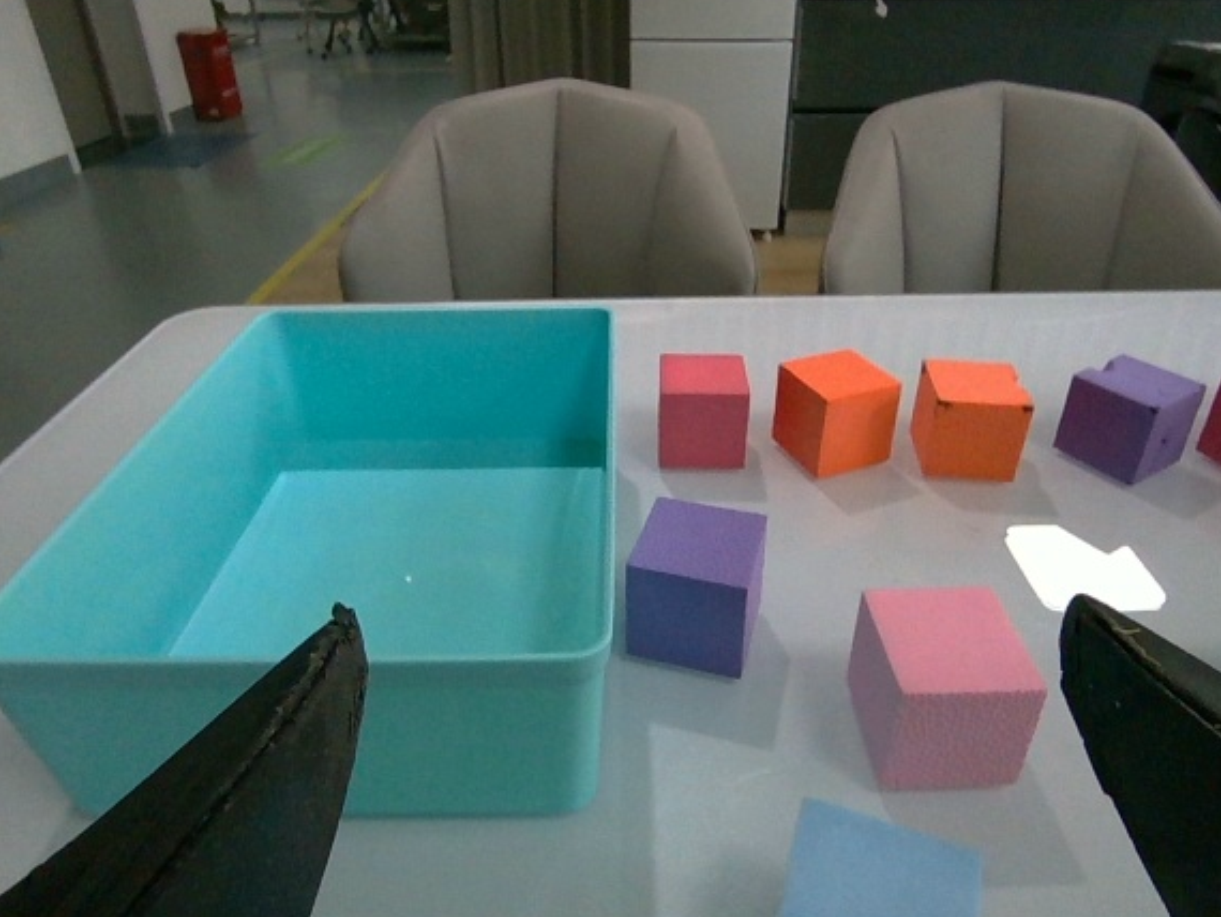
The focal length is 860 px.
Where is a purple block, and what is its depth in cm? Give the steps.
Location: (695, 564)
Opposite edges: (677, 663), (709, 506)
Span in pixels = √((709 - 677)² + (663 - 506)²) = 160 px
Real span ≈ 8.0 cm
Distance = focal length × real span / span in pixels = 860 × 8.0 / 160 = 43.0 cm
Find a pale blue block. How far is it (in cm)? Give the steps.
Location: (862, 873)
Opposite edges: (791, 863), (979, 870)
Span in pixels = √((979 - 791)² + (870 - 863)²) = 188 px
Real span ≈ 6.0 cm
Distance = focal length × real span / span in pixels = 860 × 6.0 / 188 = 27.4 cm
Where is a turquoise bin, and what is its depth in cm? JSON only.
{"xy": [401, 465], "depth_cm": 58.5}
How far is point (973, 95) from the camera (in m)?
1.011
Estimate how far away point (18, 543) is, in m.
0.527
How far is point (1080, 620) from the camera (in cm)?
9.6
